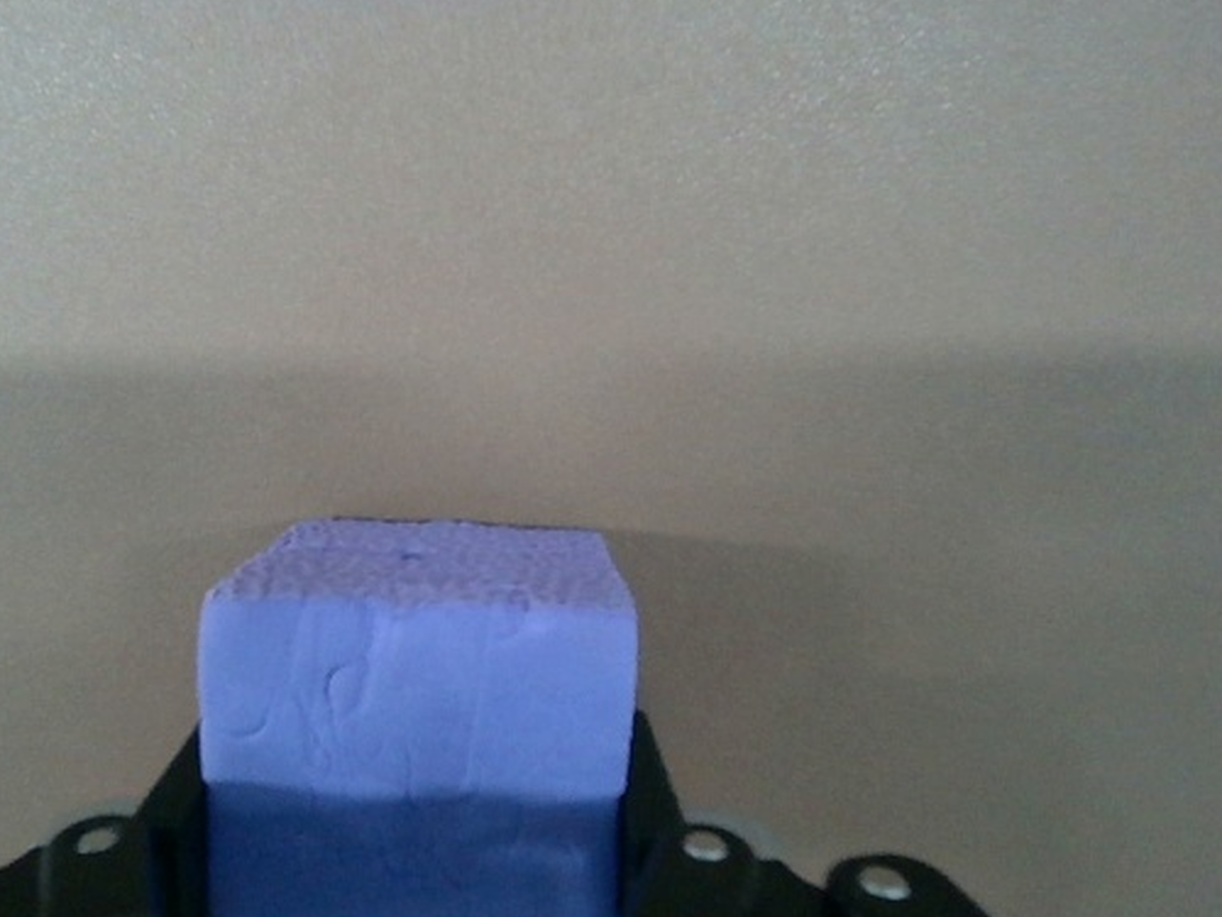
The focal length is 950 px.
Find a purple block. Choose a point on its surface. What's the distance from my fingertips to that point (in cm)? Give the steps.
Where the fingertips would meet: at (427, 782), depth: about 16.4 cm
Purple block: at (421, 683), depth: about 12.4 cm
Forward = object depth - fingertip depth = 12.4 - 16.4 = -4.0 cm
Right of the fingertips: about 0.2 cm
Down from the fingertips: about -2.8 cm
Distance = sqrt(forward^2 + right^2 + down^2) = sqrt((-4.0)^2 + 0.2^2 + (-2.8)^2) = 4.9 cm
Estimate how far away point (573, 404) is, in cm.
17.1
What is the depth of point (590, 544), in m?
0.16
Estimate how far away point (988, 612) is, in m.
0.18
